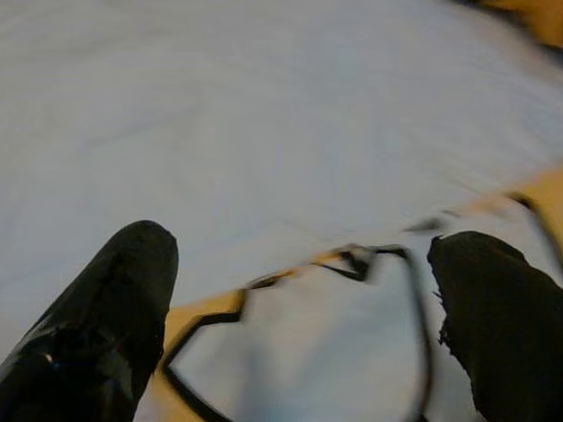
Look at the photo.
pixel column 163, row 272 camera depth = 90mm.
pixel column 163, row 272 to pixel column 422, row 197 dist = 176mm.
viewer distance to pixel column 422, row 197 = 226mm.
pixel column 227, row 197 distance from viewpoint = 240mm.
